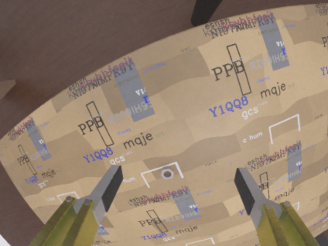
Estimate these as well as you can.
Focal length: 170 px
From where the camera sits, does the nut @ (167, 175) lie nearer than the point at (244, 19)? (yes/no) No
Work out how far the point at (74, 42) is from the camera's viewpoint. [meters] 0.891 m
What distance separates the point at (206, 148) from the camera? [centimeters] 21.8 cm
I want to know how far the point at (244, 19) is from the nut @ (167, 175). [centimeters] 22.7 cm
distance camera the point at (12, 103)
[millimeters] 1040 mm
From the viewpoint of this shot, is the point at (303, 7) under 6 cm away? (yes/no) No
